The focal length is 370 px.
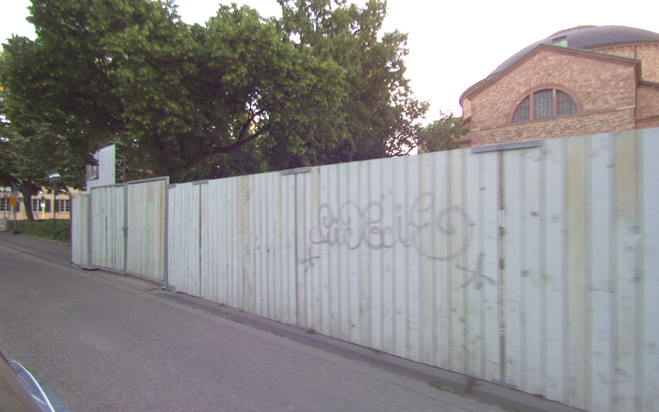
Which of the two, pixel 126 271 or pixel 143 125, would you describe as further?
pixel 143 125

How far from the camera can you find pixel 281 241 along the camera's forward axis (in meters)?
4.91

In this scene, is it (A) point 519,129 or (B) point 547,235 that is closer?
(B) point 547,235

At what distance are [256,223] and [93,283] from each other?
5648 millimetres

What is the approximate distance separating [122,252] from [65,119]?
33.7 feet

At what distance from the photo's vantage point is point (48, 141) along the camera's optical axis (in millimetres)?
26916

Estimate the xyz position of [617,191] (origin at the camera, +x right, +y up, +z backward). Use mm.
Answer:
(2033, 99, -2576)

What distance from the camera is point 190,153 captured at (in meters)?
15.5

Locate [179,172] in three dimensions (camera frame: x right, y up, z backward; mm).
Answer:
(-5749, 1243, -14128)

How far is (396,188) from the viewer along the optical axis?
3736 mm

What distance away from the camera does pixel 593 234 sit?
105 inches

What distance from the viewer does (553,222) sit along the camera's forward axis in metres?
2.83

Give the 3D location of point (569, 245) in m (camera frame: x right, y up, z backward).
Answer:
(1.81, -0.29, -2.75)

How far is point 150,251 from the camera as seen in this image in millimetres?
7846

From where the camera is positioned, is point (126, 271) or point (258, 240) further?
point (126, 271)

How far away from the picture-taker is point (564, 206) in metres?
2.79

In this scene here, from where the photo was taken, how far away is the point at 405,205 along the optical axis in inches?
145

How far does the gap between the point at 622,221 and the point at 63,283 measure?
10370mm

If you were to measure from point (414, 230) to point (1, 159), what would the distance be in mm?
33700

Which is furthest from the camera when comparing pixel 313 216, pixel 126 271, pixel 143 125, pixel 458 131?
pixel 458 131

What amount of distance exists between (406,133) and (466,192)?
63.4 ft

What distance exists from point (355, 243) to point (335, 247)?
308 millimetres

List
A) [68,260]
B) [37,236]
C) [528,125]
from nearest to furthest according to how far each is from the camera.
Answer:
[68,260] < [37,236] < [528,125]
